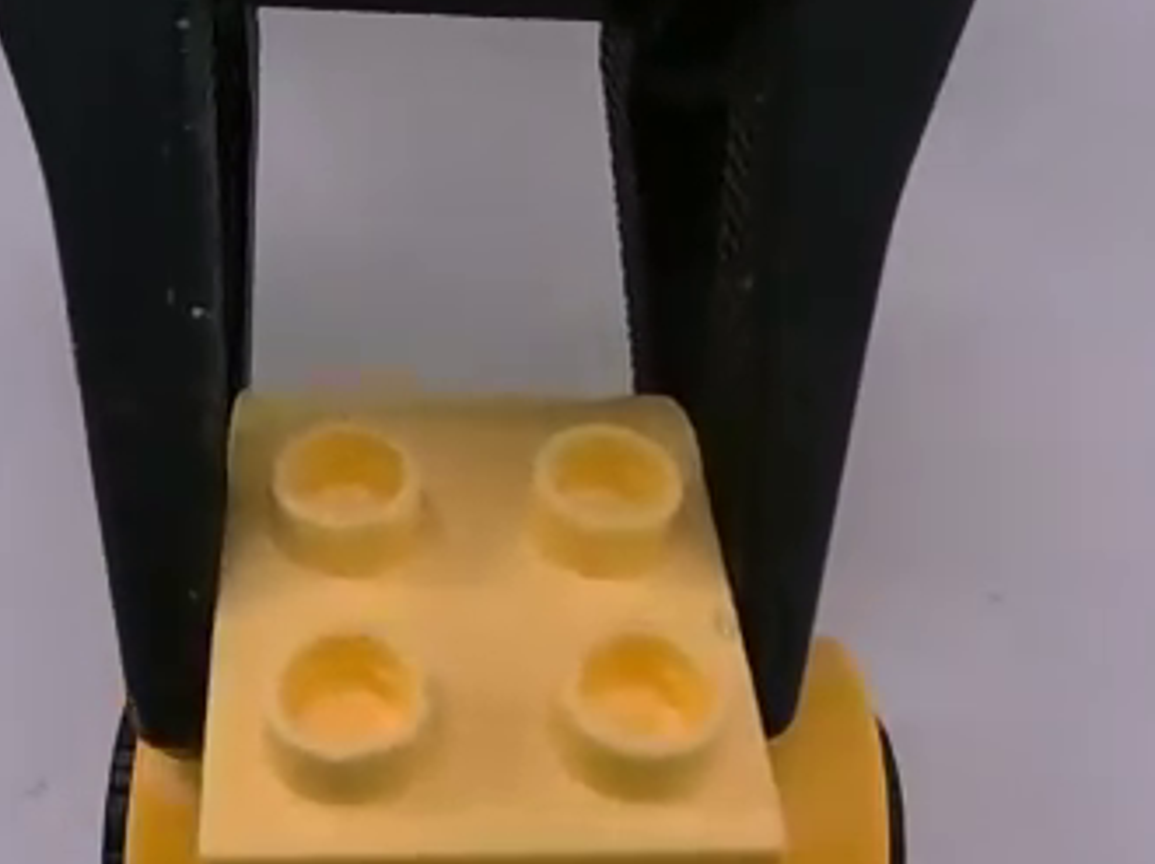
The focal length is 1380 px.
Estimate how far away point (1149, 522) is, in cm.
16.5
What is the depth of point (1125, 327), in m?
0.19
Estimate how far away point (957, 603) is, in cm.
15.5
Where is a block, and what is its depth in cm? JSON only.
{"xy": [491, 785], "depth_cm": 8.3}
